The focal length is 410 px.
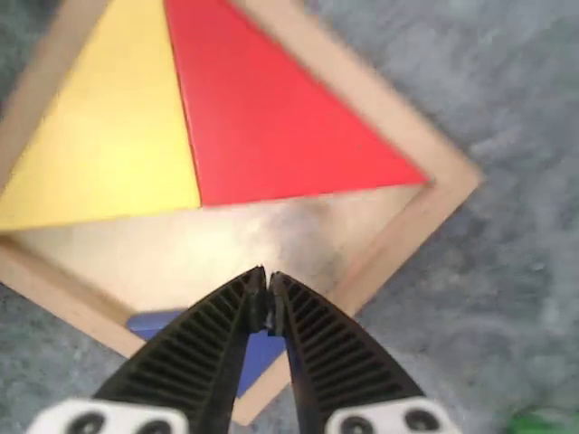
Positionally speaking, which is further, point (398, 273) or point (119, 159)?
point (398, 273)

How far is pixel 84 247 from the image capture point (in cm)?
13.6

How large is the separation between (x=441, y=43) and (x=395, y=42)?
0.013m

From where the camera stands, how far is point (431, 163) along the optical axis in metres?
0.126

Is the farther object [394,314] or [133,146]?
[394,314]

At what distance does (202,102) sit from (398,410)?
0.092 m

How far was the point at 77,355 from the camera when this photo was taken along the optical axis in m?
0.151

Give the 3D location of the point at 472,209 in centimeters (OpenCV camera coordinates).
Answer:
(5.8, -0.3, 13.6)

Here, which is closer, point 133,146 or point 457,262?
point 133,146

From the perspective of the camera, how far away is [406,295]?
0.146 m

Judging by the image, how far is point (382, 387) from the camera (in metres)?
0.082

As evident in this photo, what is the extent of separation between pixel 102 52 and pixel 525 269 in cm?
15.1

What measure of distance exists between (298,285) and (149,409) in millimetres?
52

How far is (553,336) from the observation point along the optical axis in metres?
0.153

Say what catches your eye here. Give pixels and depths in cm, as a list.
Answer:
- red triangle [272,117]: 11.9 cm
- yellow triangle [108,154]: 12.0 cm

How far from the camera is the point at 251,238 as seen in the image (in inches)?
5.40

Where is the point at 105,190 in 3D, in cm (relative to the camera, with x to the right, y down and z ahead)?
(-5.8, -0.8, 12.3)

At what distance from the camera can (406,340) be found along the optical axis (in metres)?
0.153
